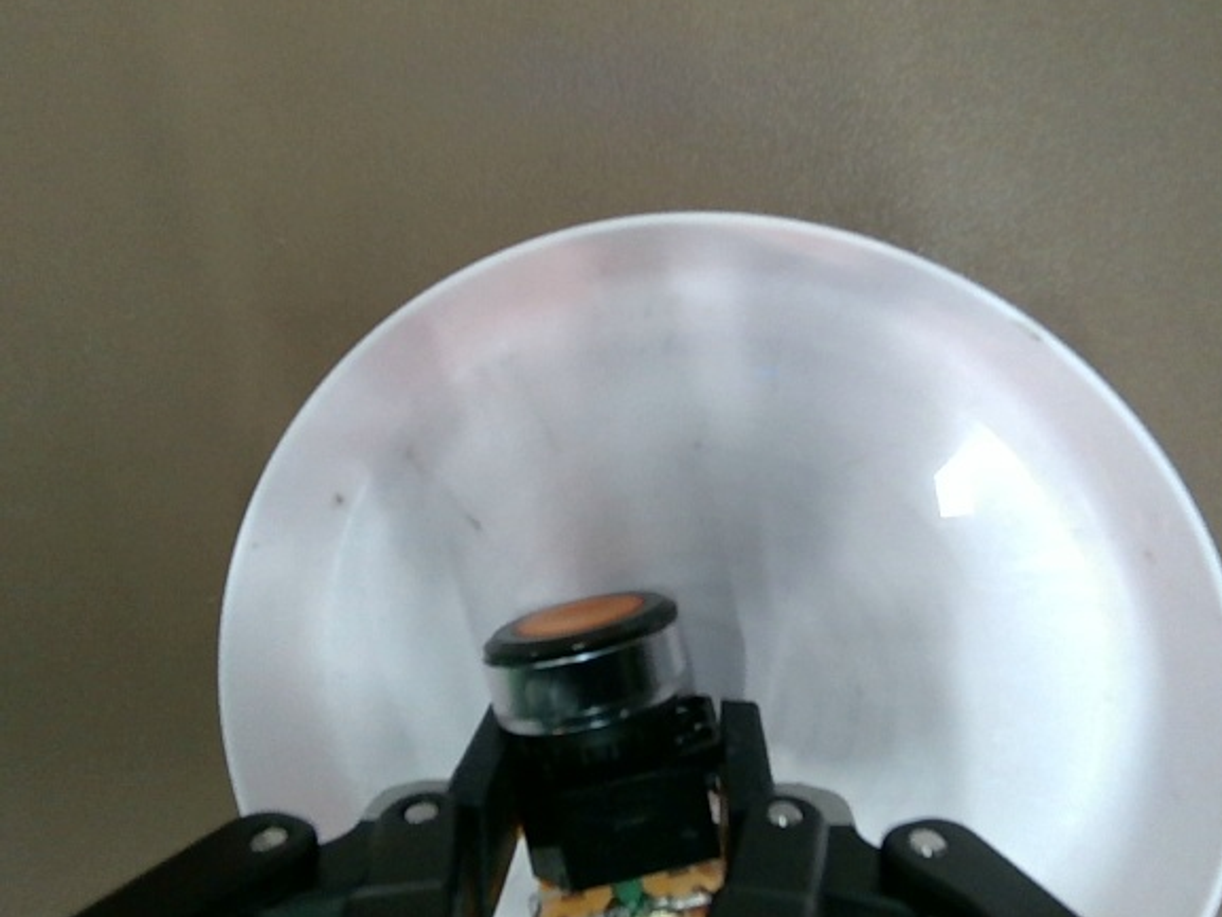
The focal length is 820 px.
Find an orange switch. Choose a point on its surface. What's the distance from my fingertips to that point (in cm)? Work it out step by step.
Where the fingertips would meet: at (629, 752), depth ≈ 16.4 cm
Orange switch: at (583, 674), depth ≈ 13.5 cm
Ahead = object depth − fingertip depth = 13.5 − 16.4 = -2.9 cm
Right of the fingertips ≈ -0.6 cm
Down from the fingertips ≈ -2.4 cm
Distance = √(ahead² + right² + down²) = √((-2.9)² + (-0.6)² + (-2.4)²) = 3.8 cm
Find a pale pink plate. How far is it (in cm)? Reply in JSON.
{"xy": [890, 475], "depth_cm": 15.0}
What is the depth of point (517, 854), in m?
0.164
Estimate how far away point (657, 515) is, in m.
0.158
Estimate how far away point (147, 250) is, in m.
0.170
